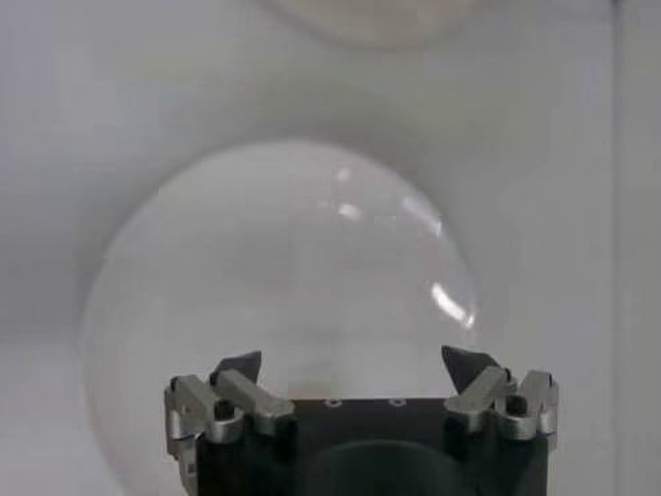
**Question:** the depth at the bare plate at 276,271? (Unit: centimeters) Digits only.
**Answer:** 36

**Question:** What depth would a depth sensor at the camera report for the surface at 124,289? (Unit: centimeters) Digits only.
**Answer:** 31

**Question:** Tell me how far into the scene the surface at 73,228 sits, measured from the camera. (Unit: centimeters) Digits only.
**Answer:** 32

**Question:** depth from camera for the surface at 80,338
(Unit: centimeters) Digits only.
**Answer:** 29

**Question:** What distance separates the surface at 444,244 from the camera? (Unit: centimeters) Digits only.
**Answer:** 39

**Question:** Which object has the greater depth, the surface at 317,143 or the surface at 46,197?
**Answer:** surface at 317,143

